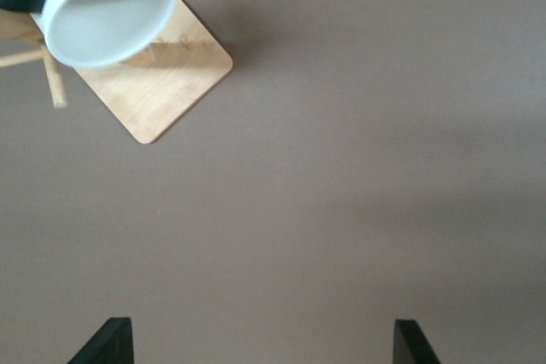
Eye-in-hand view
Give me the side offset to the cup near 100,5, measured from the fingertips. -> Left 0.114 metres
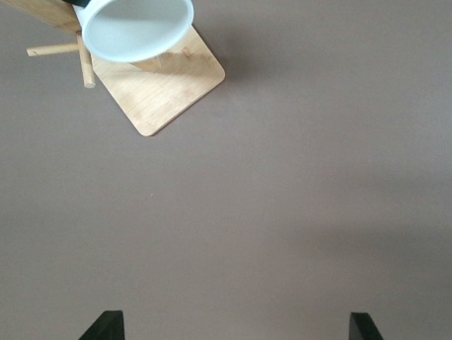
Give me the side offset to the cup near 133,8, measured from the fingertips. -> Left 0.088 metres
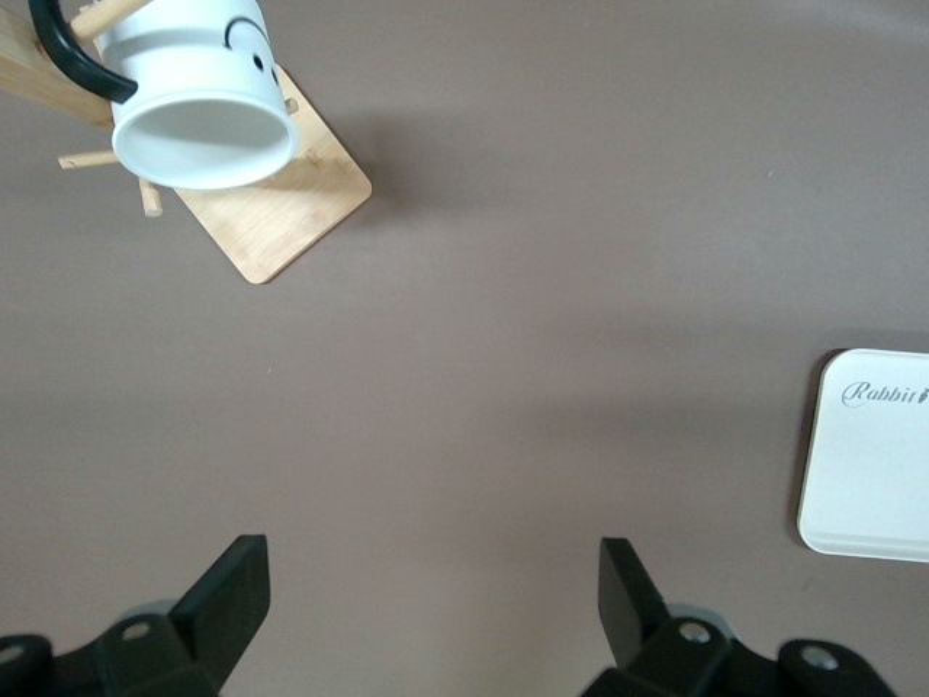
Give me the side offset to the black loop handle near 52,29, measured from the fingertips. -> Left 0.170 metres
